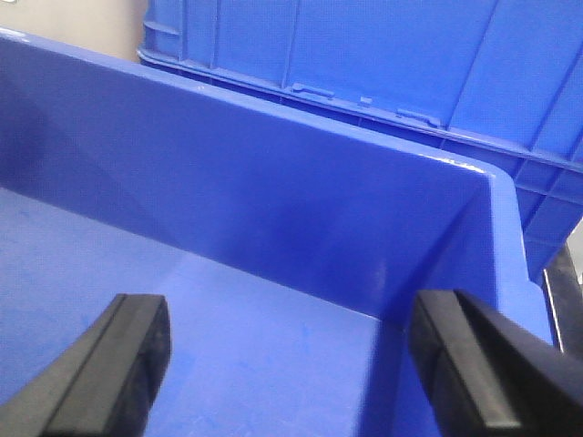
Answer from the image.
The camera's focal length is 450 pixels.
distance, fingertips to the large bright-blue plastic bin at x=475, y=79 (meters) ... 0.294
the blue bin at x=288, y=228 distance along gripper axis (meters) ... 0.250
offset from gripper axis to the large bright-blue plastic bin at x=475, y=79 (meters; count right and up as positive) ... (0.144, 0.035)
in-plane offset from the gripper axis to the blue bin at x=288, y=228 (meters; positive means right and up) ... (0.001, -0.087)
